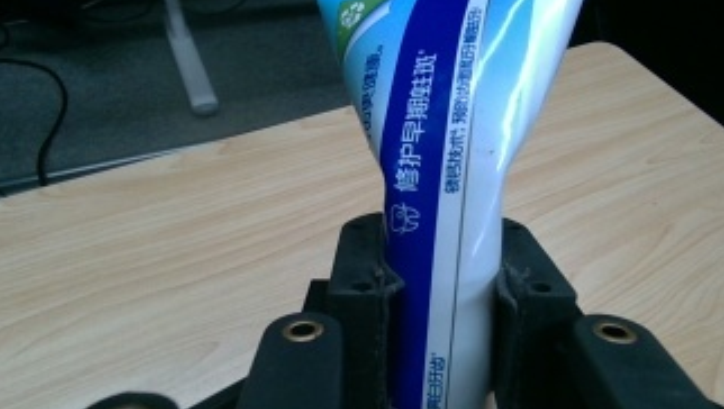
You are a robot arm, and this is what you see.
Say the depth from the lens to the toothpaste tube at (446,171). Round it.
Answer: 3 inches
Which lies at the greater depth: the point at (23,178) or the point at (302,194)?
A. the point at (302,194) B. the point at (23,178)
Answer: B
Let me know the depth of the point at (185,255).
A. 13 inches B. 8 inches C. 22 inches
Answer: A
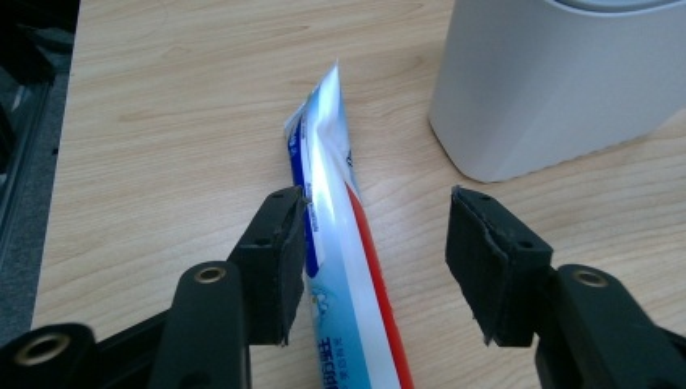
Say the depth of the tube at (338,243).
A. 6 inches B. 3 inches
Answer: A
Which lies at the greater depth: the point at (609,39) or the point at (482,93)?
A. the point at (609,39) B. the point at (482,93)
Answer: B
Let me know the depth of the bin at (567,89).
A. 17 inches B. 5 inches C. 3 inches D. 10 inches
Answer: B
